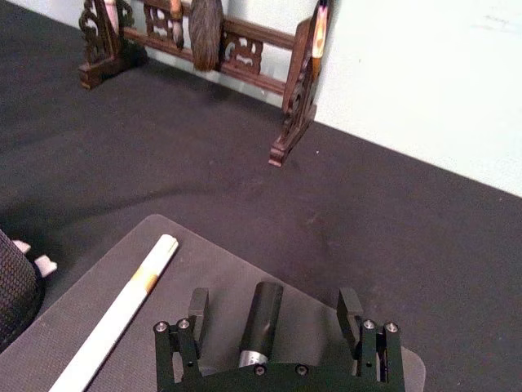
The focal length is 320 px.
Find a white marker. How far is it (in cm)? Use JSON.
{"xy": [123, 327], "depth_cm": 19.7}
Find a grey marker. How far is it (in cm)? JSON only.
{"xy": [260, 327], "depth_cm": 19.5}
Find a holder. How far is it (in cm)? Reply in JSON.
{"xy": [13, 294], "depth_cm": 18.8}
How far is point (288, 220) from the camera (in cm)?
27.7
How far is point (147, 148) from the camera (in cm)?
32.2
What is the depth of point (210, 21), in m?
0.283
